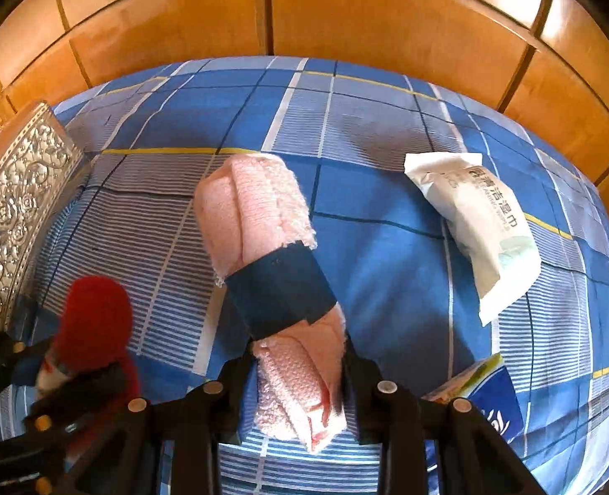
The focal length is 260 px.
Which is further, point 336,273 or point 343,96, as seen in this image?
point 343,96

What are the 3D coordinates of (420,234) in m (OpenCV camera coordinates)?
(0.076, -0.009, 0.155)

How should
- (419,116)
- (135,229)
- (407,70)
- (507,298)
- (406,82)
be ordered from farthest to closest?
(407,70) → (406,82) → (419,116) → (135,229) → (507,298)

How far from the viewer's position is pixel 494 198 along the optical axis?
131 millimetres

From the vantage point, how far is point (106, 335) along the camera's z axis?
0.07 meters

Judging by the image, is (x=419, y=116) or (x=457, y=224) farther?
(x=419, y=116)

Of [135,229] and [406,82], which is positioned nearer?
[135,229]

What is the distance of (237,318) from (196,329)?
23 mm

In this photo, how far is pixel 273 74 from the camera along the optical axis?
24.7 centimetres

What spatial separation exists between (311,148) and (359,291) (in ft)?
0.38

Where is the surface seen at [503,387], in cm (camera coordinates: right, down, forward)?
(10.1, 6.6, 8.5)

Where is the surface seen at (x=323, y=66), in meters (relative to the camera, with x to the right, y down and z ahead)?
(0.025, -0.229, 0.263)

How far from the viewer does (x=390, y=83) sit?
25.5 cm

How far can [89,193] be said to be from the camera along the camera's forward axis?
15.8 centimetres

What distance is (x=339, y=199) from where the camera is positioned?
0.539ft

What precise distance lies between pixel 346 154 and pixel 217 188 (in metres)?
0.12

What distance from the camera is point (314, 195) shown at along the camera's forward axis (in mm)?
165

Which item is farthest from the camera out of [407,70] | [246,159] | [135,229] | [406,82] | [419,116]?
[407,70]

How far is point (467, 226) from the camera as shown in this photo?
130 millimetres

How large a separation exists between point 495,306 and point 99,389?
0.21 m

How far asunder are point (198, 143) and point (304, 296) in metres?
0.17

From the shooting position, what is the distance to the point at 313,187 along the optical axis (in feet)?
0.55

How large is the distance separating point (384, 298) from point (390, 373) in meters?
0.04
